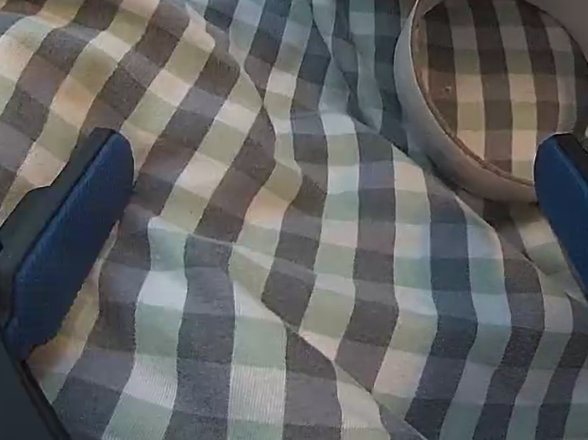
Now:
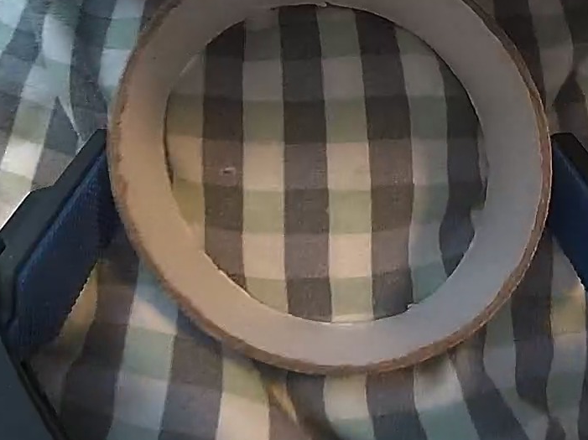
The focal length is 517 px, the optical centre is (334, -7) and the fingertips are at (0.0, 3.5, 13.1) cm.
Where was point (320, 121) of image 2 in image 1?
[502, 61]
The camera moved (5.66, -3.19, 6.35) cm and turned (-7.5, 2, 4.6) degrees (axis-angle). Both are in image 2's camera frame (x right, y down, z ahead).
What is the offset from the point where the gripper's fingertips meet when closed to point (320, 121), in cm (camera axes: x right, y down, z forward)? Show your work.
Match in image 1: (502, 61)
Lens distortion: too large to triangulate
Depth ≈ 11.3 cm
Right of the camera = (x − centre x) × depth ÷ focal length = (320 − 334) × 11.3 ÷ 517 = -0.3 cm
Down from the camera = (y − centre y) × depth ÷ focal length = (121 − (-7)) × 11.3 ÷ 517 = 2.8 cm
From the fingertips = (right, down, depth) − fingertips = (-0.3, 2.8, 11.3) − (0.0, 3.5, 13.1) = (-0.3, -0.7, -1.8) cm
Between the fingers? maybe
